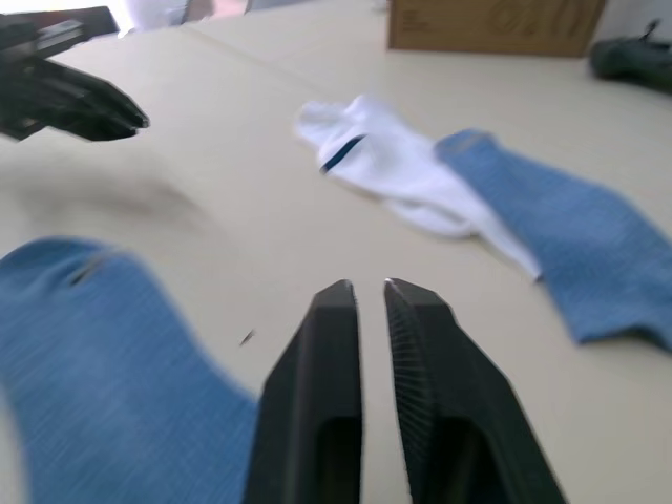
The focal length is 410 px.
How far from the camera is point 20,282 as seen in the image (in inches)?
7.99

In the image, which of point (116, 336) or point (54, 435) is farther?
point (116, 336)

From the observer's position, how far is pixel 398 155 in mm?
302

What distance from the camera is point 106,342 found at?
179 millimetres

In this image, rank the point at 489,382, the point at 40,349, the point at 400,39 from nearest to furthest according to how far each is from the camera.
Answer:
the point at 489,382, the point at 40,349, the point at 400,39

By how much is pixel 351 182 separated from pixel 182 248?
12.0 centimetres

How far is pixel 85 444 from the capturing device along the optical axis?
0.145 metres

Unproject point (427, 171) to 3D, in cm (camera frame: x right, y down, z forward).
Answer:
(6.5, -5.6, 28.9)

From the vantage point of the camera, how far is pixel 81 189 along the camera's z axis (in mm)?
274

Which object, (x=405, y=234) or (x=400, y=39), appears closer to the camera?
(x=405, y=234)

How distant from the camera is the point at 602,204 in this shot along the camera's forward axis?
0.820 feet

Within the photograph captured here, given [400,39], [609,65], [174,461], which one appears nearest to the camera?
[174,461]

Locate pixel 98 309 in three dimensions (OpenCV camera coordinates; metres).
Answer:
(-0.112, 0.027, 0.193)

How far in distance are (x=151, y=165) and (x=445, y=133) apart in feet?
0.774

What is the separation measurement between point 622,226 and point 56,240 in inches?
12.77

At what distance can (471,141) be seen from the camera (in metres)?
0.311

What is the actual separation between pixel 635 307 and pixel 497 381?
0.580 feet

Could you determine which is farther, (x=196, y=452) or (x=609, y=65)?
(x=609, y=65)

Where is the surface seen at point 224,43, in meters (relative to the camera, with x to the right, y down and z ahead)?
(-0.146, -0.275, 0.535)

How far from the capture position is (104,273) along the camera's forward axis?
211 mm

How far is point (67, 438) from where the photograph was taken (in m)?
0.147

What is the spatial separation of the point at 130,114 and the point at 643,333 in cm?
29.6

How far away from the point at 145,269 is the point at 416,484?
18.9 cm
